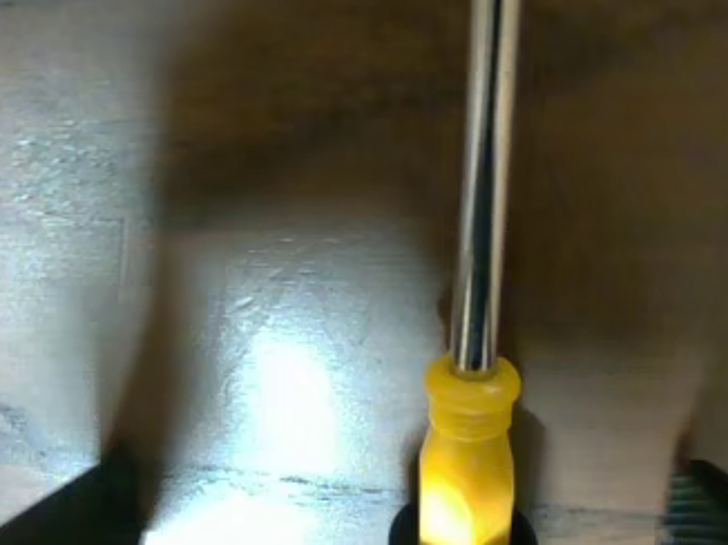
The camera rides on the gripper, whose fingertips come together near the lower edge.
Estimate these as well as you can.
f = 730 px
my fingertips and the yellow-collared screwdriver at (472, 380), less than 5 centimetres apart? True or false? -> True
